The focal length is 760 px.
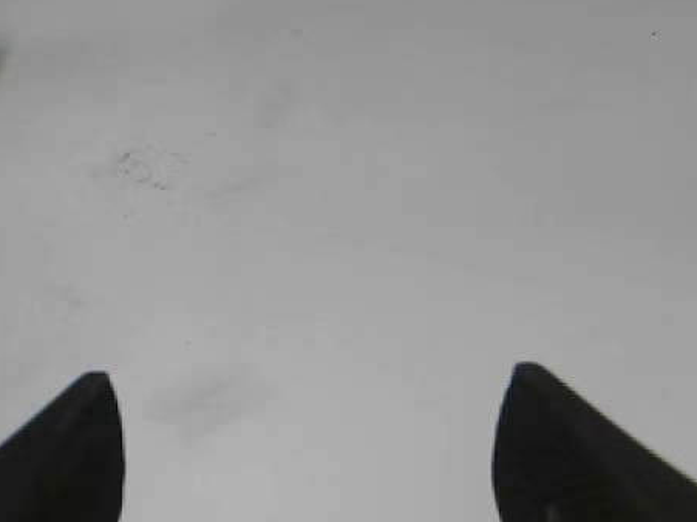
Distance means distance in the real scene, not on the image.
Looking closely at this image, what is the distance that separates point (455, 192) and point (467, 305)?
78 millimetres

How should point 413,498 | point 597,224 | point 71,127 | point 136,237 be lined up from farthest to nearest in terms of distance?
point 71,127
point 136,237
point 597,224
point 413,498

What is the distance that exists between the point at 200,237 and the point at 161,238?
2.4cm

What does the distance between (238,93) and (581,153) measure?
0.227m

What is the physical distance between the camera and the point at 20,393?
15.42 inches

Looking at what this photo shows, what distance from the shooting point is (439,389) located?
1.189 feet

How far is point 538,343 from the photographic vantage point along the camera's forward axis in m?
0.371

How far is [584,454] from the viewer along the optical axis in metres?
0.094

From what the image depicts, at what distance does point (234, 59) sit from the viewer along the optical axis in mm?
542

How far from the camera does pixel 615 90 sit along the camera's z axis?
469 mm

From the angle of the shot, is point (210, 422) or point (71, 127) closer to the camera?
point (210, 422)

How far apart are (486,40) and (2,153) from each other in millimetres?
336

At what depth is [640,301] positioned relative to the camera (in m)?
0.378

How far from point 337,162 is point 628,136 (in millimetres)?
168

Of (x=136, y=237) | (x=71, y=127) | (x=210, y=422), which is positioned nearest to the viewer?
(x=210, y=422)

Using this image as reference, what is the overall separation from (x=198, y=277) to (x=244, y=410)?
9.0 centimetres

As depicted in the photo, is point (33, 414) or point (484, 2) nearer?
point (33, 414)

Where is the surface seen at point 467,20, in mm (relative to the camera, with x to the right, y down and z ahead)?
(81, -165, 530)

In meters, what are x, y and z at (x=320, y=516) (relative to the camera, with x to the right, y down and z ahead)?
(-0.012, 0.113, 0.333)

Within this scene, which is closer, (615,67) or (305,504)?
(305,504)

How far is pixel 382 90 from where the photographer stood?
1.635 ft

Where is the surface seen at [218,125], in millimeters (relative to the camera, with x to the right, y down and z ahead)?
(-86, -89, 499)

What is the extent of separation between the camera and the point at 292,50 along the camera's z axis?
53.9 cm
